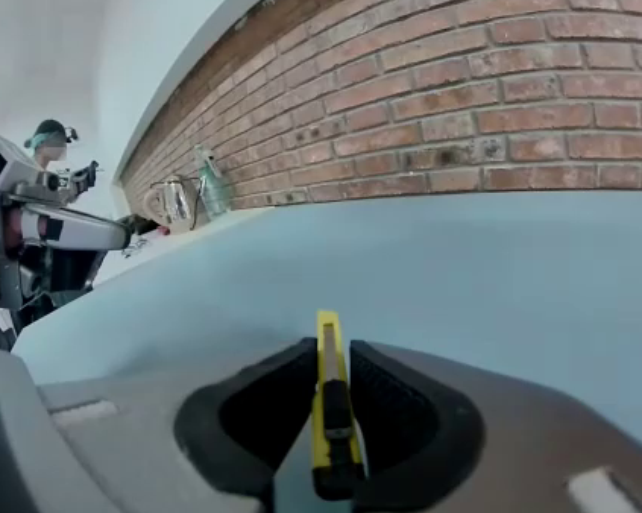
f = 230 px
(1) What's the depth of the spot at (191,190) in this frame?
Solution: The spot at (191,190) sits about 74.3 cm away.
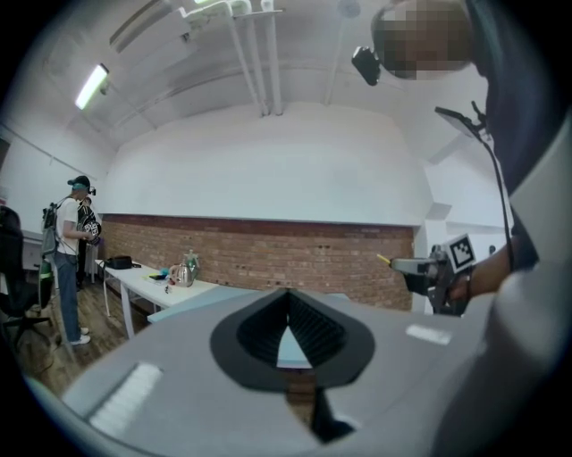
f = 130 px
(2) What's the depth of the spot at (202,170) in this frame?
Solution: The spot at (202,170) sits about 129.1 cm away.
